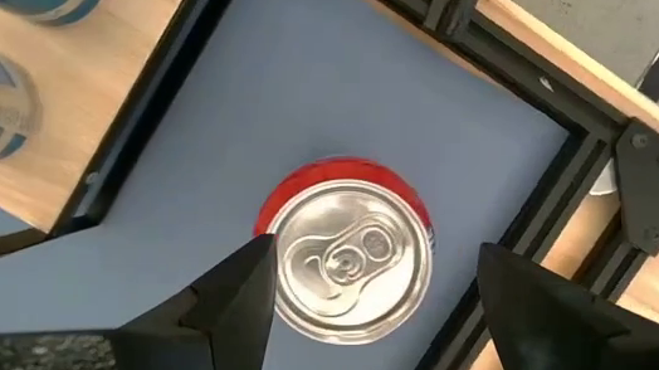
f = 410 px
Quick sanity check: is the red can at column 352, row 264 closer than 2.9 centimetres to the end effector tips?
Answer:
Yes.
